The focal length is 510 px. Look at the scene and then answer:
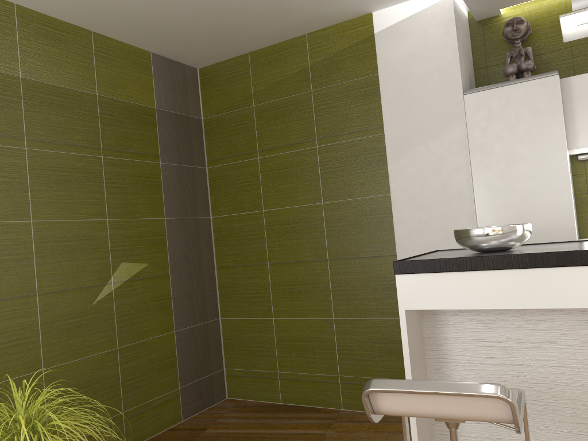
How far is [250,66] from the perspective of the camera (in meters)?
4.01

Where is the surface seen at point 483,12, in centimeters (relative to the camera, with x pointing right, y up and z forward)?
(129, 141, 346)

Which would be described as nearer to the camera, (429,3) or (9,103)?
(9,103)

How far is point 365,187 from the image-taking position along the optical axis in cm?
354

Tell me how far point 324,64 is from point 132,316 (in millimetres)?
2222

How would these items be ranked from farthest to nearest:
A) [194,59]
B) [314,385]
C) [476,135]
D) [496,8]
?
[194,59] > [314,385] > [496,8] > [476,135]

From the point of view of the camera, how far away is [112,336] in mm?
3278

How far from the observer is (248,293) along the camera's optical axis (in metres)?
4.06

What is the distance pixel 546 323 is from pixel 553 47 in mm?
2208

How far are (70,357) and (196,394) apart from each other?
1164 millimetres

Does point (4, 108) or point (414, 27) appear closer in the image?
point (4, 108)

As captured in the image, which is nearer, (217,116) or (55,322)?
(55,322)

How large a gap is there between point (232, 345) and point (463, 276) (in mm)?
2647

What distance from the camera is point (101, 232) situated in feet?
10.8

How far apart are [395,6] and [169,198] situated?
2100mm

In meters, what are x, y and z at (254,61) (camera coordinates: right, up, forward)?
(-0.31, 1.25, 3.99)

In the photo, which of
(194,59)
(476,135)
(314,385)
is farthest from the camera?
(194,59)

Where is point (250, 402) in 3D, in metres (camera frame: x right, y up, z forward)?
(-0.34, -1.44, 4.03)

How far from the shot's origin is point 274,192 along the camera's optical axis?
3.92 m

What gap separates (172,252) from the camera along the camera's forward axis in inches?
150

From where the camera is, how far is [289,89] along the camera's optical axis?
3836 millimetres

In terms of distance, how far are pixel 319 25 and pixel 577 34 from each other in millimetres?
1934

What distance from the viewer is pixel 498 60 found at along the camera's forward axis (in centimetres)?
353
